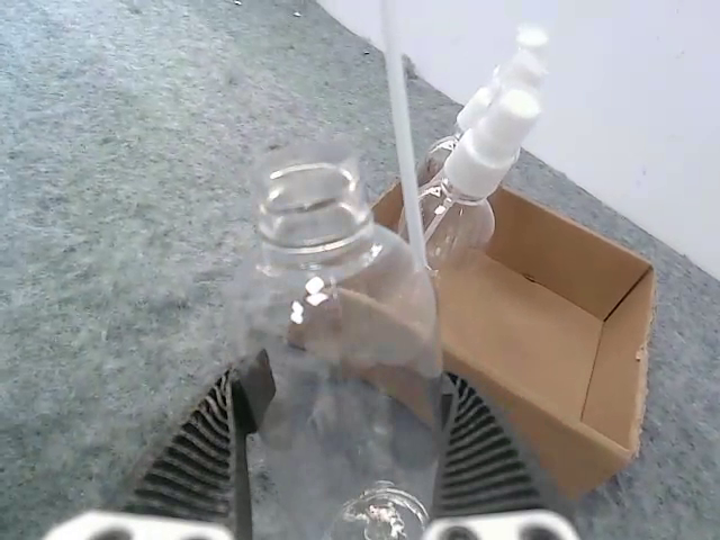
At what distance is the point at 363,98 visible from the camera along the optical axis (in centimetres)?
49.8

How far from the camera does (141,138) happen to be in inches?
13.92

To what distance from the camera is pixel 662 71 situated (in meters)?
0.410

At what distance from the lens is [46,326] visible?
0.762ft

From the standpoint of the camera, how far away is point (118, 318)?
246 mm

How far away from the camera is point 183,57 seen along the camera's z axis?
457 mm

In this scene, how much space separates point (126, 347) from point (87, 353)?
0.052 feet

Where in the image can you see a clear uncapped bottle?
(338, 315)

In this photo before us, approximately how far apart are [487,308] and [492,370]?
11.5cm

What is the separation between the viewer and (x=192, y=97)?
412 millimetres

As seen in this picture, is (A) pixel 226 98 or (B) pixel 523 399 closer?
(B) pixel 523 399

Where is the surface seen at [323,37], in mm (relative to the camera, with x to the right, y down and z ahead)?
(-54, -267, 583)

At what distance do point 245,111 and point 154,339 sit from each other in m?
0.240

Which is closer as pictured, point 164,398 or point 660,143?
point 164,398

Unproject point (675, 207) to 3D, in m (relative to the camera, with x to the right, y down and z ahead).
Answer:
(0.261, -0.054, 0.436)

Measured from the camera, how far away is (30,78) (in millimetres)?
371

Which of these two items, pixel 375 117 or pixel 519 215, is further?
pixel 375 117
